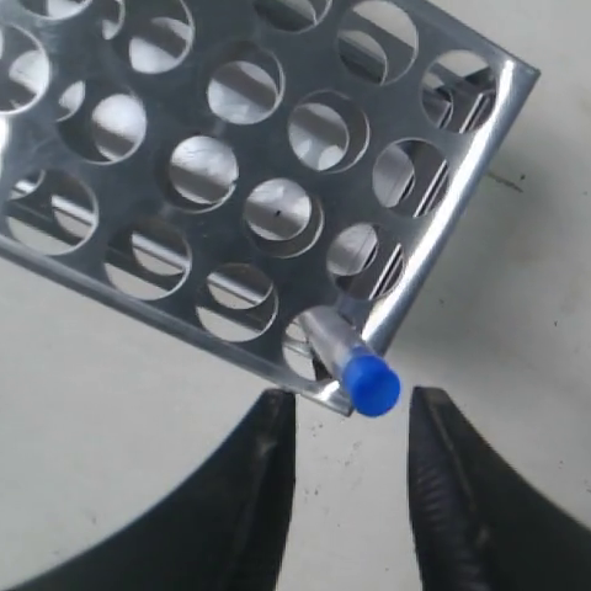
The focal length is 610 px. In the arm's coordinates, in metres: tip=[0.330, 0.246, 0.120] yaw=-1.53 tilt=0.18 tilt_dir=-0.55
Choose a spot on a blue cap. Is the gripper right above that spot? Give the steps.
Blue cap: pixel (372, 384)
Where the gripper would land: (346, 397)
Error right in the image ~ 0.006 m
Error up in the image ~ 0.003 m
Image right, in the arm's axes = (cos(yaw), sin(yaw)) = (cos(-1.53), sin(-1.53)) = (0.041, -0.999)
Image up, in the arm's axes = (-sin(yaw), cos(yaw)) = (0.999, 0.041)
Move = error right * image right + error up * image up = 0.006 * (0.041, -0.999) + 0.003 * (0.999, 0.041) = (0.003, -0.006) m
Goal = tip + move = (0.330, 0.246) + (0.003, -0.006) = (0.333, 0.240) m
Length of the move = sqrt(0.003**2 + (-0.006)**2) = 0.007 m
Lined up (within 0.02 m)? 0.007 < 0.02, so yes
